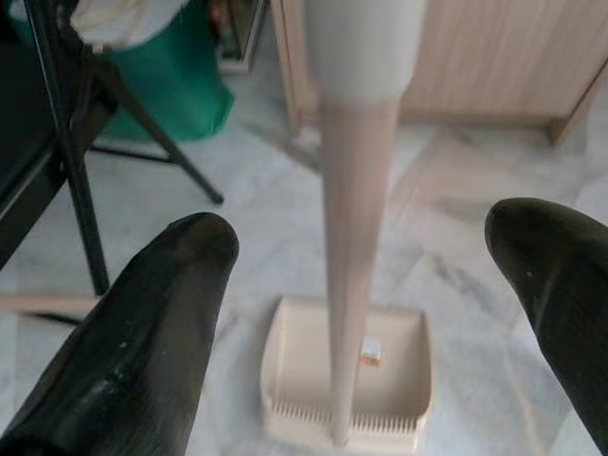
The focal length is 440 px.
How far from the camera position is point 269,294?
2.651ft

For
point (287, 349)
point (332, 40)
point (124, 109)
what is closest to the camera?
point (332, 40)

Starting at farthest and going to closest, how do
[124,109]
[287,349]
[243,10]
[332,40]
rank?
[243,10] > [287,349] > [124,109] > [332,40]

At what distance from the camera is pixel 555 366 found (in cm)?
7.9

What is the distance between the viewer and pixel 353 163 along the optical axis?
0.084 metres

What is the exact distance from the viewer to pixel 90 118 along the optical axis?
50.1 centimetres

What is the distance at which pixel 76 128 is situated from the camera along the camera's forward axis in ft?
1.543

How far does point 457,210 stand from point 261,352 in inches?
18.35

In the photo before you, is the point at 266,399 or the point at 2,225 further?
the point at 266,399

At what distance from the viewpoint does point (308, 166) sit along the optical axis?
944 millimetres

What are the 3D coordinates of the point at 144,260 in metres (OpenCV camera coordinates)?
(-0.027, 0.005, 0.073)

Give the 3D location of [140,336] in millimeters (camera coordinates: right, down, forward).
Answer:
(-23, 15, 60)

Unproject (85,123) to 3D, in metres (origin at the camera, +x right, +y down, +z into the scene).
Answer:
(-0.246, -0.117, 0.489)

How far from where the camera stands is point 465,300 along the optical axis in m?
0.775

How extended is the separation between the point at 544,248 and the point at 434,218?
0.808m

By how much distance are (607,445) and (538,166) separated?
0.955 metres

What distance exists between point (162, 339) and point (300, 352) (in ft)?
2.331

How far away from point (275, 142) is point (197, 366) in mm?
932

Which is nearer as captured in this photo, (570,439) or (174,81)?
(570,439)

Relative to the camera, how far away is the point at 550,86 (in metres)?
0.798

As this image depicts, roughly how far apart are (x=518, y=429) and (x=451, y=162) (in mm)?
518

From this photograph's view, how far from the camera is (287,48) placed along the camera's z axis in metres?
0.782
